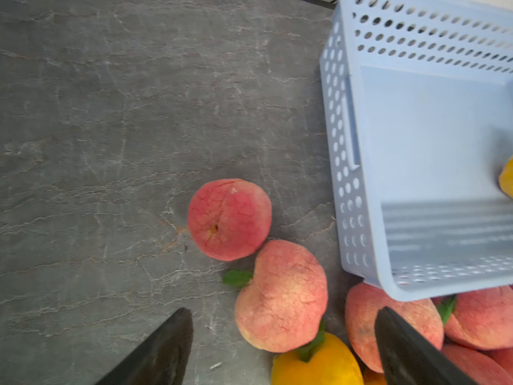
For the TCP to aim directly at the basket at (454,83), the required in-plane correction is 243mm to the right and 82mm up.
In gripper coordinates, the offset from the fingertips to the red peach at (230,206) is 37mm to the left, 12mm up and 71mm forward.
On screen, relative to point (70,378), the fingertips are higher.
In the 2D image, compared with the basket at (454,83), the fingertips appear lower.
